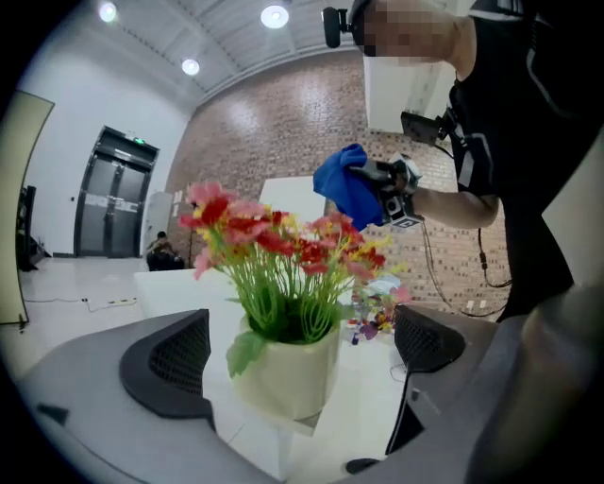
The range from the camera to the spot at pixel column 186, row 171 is 2757 millimetres.
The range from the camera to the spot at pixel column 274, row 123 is 2009 millimetres.
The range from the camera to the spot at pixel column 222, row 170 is 2284 millimetres.
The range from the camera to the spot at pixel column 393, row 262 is 1393 millimetres.
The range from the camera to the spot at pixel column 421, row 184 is 1325 millimetres.
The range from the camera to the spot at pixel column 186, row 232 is 2520 millimetres.
